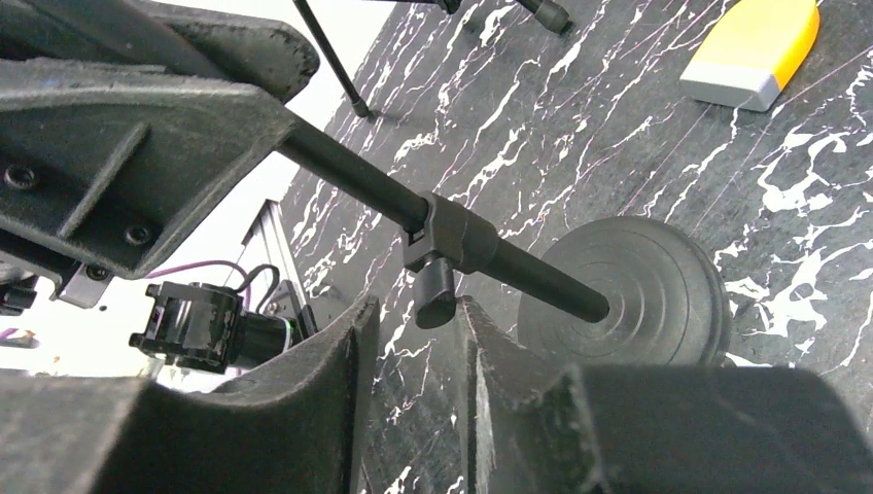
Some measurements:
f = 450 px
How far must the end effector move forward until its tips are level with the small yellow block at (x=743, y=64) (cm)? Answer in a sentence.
In the gripper's forward direction, the gap from the tips to the small yellow block at (x=743, y=64) measures 12.3 centimetres.
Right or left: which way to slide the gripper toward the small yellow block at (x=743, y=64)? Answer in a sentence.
To line up with the small yellow block at (x=743, y=64), the gripper must shift right.
